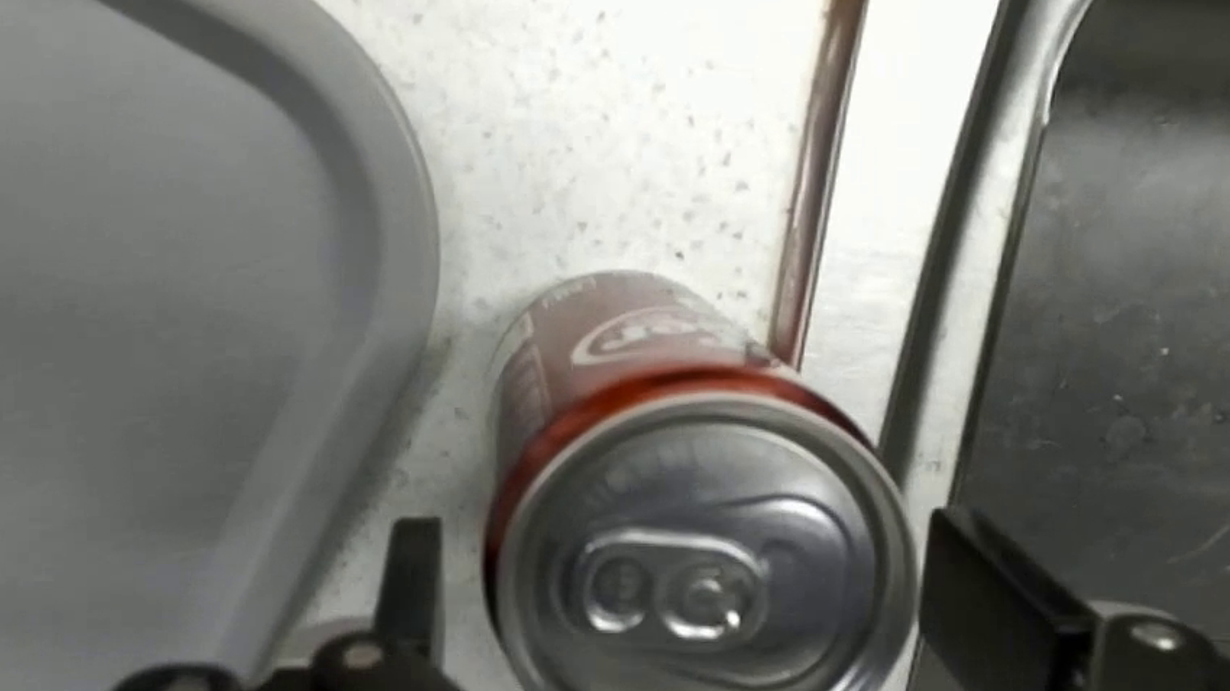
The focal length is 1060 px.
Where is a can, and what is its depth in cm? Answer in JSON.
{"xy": [702, 555], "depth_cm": 13.5}
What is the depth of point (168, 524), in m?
0.24
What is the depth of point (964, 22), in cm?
21.0
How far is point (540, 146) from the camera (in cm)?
21.7
